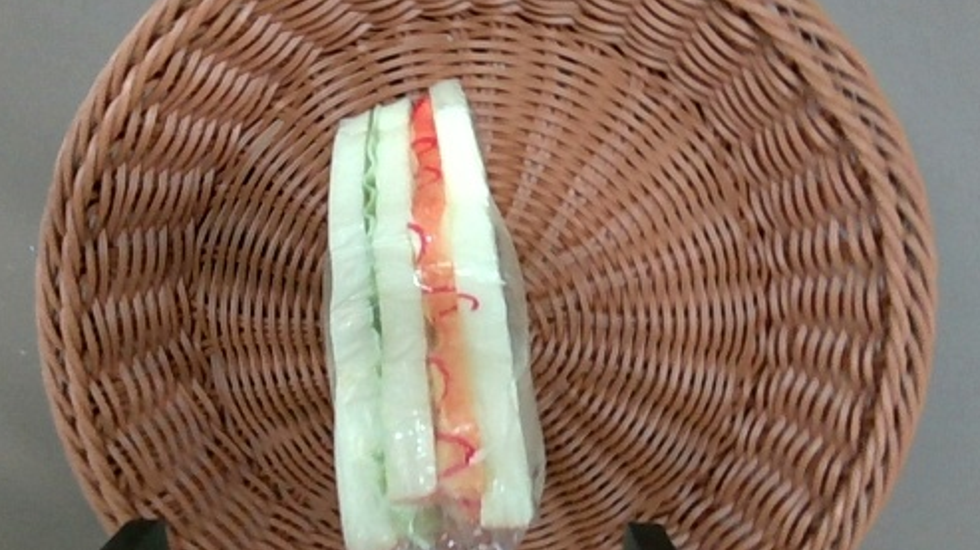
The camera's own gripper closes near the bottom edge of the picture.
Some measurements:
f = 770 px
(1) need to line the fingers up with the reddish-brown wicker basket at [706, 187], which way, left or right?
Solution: right
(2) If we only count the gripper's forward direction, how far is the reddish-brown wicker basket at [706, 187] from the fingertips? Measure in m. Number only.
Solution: 0.13
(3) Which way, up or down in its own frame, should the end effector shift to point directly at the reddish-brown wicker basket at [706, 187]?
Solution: up
